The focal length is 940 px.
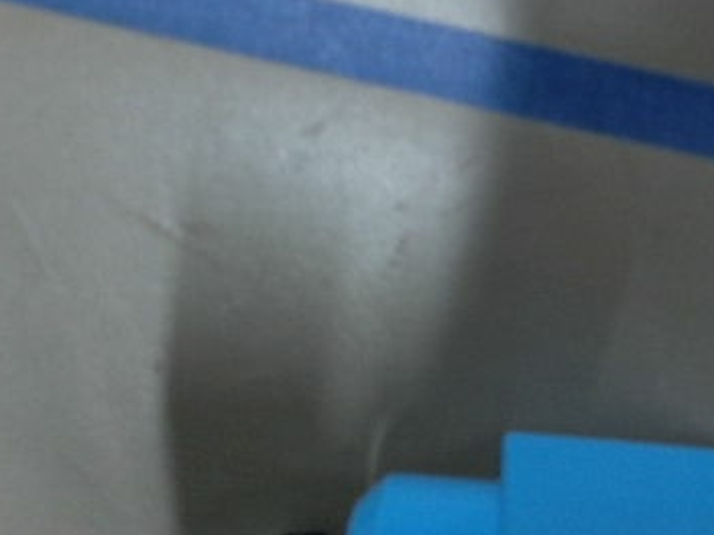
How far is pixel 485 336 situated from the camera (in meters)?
0.15

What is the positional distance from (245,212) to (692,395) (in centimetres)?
7.9

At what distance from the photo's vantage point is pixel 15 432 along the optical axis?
173 mm

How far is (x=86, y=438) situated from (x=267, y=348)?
0.04 meters

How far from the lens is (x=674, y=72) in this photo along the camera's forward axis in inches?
5.30

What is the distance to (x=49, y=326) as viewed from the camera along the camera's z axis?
6.48 inches

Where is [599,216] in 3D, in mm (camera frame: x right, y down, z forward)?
(38, -8, 144)

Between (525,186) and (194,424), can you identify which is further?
(194,424)

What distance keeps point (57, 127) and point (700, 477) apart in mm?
111

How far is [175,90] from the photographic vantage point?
14.8 cm

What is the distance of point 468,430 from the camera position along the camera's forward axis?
6.27 inches

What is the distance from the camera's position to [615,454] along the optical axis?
13.9cm

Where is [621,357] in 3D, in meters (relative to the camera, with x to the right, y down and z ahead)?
(0.043, 0.015, 0.151)

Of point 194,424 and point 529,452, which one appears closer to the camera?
point 529,452

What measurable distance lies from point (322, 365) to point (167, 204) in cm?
3.6

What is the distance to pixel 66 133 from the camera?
0.15m

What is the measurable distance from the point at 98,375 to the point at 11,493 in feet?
0.10

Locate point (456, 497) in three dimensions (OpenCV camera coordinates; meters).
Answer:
(0.014, 0.033, 0.136)

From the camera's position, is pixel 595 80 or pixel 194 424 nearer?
pixel 595 80

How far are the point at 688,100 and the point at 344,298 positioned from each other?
0.06 meters

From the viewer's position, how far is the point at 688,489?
13.1cm
